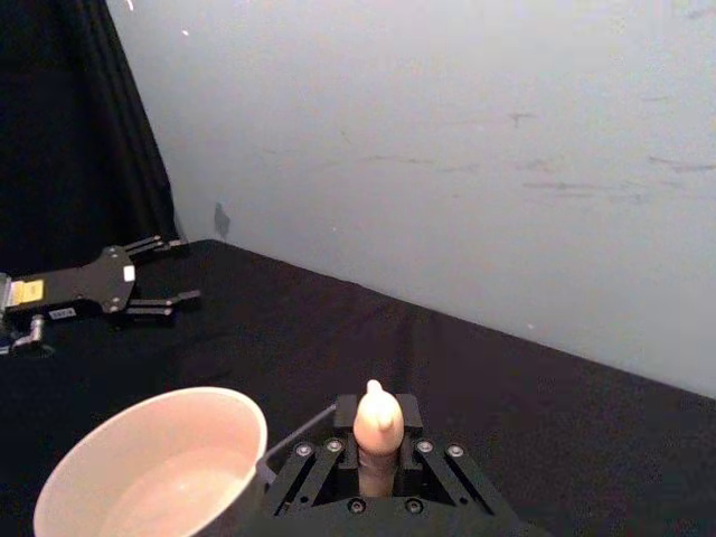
Quick one: depth of the surface at x=66, y=286?

roughly 370 millimeters

What's the distance to the surface at x=695, y=468 from the camera position?

roughly 289 millimeters

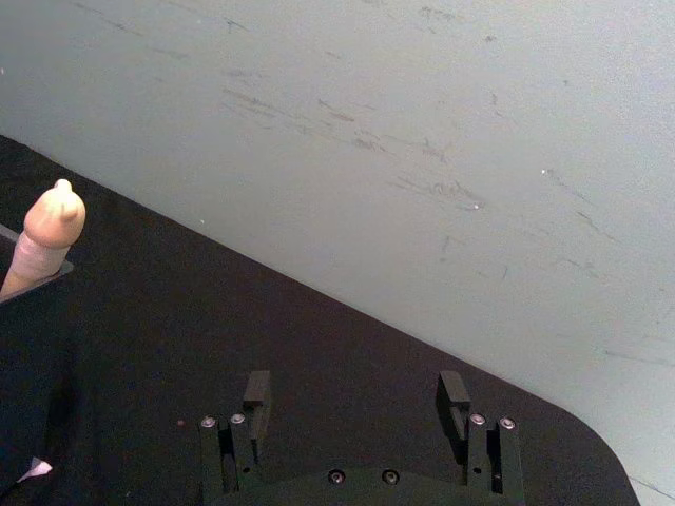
Quick one: depth of the surface at x=312, y=425?

roughly 307 millimeters

What's the distance to the surface at x=317, y=257 from the camera position?

roughly 447 millimeters

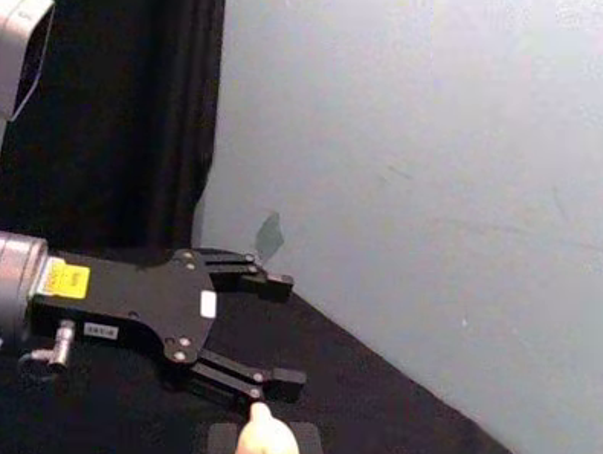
Quick one: depth of the surface at x=153, y=337?

roughly 304 millimeters

What's the distance to the surface at x=278, y=389 from the camera position?

roughly 309 millimeters

